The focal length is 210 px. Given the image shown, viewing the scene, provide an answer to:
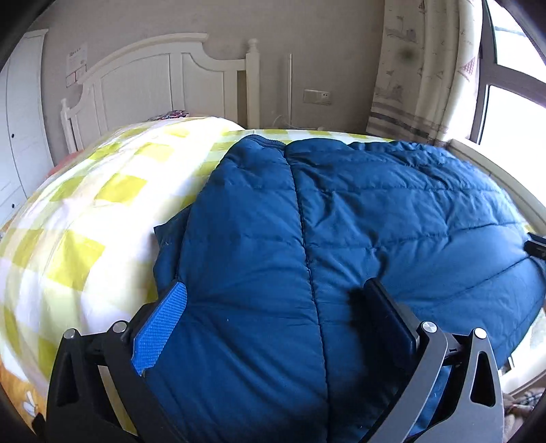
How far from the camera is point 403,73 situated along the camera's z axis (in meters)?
0.668

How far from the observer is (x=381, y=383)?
67 mm

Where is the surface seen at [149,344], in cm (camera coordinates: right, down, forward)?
(-5.2, 4.9, 6.6)

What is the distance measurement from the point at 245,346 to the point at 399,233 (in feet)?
0.386

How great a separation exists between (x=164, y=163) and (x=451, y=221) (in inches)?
13.68

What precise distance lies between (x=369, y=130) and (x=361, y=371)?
3.721 feet

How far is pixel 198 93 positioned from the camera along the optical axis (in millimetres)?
966

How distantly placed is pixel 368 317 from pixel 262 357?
59 mm

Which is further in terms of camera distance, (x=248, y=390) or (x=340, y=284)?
(x=340, y=284)

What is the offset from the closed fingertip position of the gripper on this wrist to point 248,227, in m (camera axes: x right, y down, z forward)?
(-0.016, -0.035, 0.001)

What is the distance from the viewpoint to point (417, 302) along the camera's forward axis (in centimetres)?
9.7

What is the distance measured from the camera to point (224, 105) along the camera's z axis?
1028mm

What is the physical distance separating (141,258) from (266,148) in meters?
0.166

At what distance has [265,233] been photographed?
129 mm

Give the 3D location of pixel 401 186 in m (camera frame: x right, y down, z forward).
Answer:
(0.107, -0.035, 0.152)

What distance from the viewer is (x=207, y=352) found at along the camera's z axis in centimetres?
8.6

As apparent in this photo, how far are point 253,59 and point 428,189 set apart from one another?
3.782ft

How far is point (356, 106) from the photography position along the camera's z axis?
1066mm

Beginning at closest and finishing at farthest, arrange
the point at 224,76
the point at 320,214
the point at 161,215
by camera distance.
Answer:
1. the point at 320,214
2. the point at 161,215
3. the point at 224,76

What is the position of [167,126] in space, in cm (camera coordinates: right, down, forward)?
(-23.0, -21.7, 37.2)

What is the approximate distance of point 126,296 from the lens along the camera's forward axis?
0.129 meters

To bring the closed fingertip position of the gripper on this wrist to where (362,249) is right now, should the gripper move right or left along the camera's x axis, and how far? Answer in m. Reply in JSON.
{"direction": "right", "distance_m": 0.055}

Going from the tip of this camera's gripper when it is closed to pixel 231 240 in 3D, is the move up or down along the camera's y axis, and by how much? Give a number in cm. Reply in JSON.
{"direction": "up", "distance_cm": 2.7}

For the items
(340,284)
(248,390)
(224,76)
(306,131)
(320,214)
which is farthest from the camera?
(224,76)

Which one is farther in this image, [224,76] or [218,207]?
[224,76]

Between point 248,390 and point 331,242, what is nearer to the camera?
point 248,390

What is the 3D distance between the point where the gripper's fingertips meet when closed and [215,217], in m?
0.058
